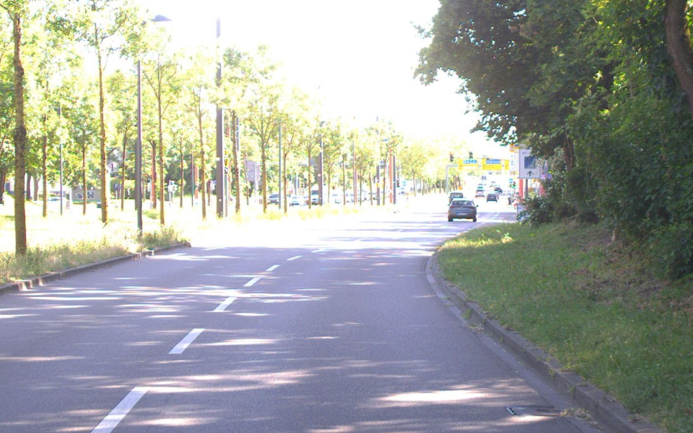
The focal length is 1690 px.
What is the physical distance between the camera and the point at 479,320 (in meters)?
21.3

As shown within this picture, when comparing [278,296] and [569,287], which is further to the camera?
[278,296]

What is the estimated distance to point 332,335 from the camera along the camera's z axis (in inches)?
742

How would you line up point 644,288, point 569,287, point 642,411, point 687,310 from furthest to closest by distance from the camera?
point 569,287, point 644,288, point 687,310, point 642,411

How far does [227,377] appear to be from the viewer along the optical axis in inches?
560

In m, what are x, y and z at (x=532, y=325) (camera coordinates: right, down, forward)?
(1.95, 1.14, 17.78)

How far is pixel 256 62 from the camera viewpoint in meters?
70.2

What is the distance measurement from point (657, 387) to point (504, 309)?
8648mm

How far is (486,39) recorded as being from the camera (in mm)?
42495

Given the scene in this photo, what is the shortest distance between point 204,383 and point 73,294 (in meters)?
11.5

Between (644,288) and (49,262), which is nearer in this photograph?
(644,288)

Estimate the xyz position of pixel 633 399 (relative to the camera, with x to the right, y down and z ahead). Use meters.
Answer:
(1.96, 1.24, 11.61)

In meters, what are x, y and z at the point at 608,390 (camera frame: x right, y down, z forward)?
(1.93, 1.27, 12.52)

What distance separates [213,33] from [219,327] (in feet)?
142

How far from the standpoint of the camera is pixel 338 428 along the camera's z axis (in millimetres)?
11260

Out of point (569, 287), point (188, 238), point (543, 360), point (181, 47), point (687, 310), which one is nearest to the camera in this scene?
point (543, 360)

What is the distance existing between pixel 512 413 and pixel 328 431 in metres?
1.62

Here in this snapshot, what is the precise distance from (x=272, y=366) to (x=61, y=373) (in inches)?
77.5

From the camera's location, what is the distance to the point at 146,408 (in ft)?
39.8

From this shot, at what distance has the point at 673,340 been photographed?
14.3m

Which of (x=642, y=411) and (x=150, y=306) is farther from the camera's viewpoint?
(x=150, y=306)

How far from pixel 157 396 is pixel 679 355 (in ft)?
13.1

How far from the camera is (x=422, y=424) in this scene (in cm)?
1155
